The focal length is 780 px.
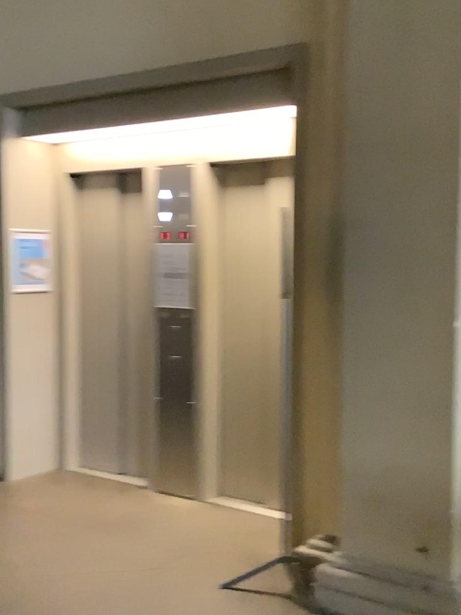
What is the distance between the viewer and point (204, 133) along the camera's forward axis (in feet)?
15.9

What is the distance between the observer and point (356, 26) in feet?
11.0

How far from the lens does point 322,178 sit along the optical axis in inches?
147

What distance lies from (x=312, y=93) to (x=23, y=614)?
9.06 feet

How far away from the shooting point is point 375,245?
3353 millimetres

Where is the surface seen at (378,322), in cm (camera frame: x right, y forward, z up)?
(64, 337, -7)

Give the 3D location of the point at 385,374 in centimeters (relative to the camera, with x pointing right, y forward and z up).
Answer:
(67, 335, -29)

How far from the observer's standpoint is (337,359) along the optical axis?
3546mm

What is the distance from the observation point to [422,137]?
3203mm

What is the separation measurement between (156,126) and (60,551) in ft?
8.46

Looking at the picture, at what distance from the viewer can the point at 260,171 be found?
16.2 feet

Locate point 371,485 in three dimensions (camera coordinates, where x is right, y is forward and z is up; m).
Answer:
(0.62, 3.42, -0.78)

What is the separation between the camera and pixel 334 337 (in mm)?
3609

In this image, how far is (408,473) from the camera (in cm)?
331
